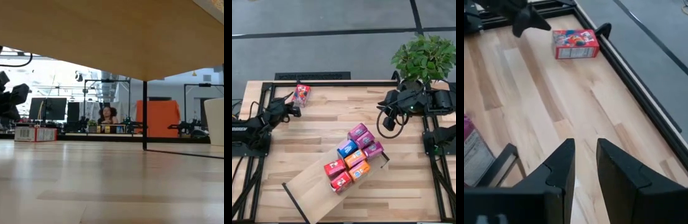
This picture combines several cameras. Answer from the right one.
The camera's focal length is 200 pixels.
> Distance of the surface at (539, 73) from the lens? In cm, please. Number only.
54.3
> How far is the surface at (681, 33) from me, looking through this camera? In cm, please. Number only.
230.1
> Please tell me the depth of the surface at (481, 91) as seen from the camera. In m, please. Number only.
0.488
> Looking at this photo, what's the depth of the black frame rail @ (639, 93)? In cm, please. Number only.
52.9
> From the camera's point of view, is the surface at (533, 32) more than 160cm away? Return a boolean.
false
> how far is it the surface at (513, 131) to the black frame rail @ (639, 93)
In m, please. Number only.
0.325
